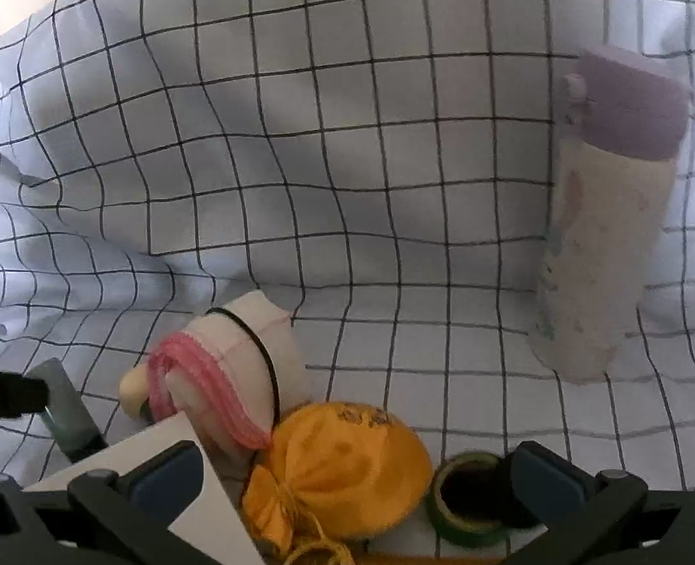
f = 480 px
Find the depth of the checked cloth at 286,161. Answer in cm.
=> Roughly 27.4 cm.
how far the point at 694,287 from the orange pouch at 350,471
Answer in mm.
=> Best guess: 241 mm.
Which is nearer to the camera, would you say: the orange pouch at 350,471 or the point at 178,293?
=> the orange pouch at 350,471
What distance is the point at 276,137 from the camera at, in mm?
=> The depth is 267 mm.
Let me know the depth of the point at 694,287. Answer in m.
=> Looks like 0.248 m.
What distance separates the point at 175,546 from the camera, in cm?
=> I'd estimate 5.8 cm.
